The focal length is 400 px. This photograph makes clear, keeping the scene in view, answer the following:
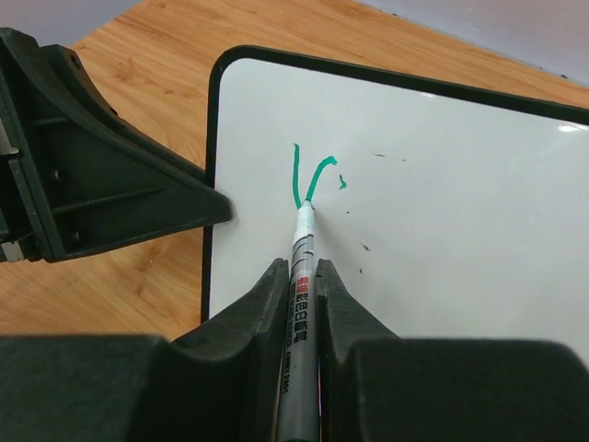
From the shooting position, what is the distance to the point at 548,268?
0.536ft

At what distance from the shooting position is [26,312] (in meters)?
0.33

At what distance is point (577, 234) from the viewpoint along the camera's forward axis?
153 millimetres

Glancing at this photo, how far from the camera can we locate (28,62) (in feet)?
0.55

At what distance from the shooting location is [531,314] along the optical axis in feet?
0.57

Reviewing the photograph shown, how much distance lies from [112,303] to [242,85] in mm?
231

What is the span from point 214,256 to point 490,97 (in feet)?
0.51

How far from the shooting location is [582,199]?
147mm

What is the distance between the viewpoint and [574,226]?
0.499 ft

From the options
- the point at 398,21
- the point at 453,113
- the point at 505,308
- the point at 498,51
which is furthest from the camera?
the point at 398,21

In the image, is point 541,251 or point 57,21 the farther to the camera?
point 57,21

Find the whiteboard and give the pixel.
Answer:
[503,229]

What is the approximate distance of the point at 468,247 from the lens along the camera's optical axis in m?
0.17

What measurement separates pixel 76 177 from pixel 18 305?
0.22m

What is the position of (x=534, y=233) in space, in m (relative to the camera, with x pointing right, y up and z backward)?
(0.102, -0.005, -0.161)

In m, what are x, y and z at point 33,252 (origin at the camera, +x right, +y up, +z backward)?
(-0.116, -0.014, -0.183)

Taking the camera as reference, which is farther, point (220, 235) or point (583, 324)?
point (220, 235)

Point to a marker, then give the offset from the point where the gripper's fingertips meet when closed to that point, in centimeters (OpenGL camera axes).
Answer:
(303, 267), offset (-0.1, 0.2, 1.0)
